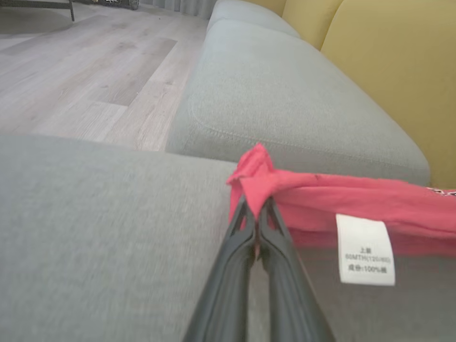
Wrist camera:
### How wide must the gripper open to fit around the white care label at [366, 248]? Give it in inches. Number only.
1.0

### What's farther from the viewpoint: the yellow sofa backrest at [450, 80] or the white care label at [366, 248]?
yellow sofa backrest

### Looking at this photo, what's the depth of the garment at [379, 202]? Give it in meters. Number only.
0.126

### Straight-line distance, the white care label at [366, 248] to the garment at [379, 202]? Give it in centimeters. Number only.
3.2

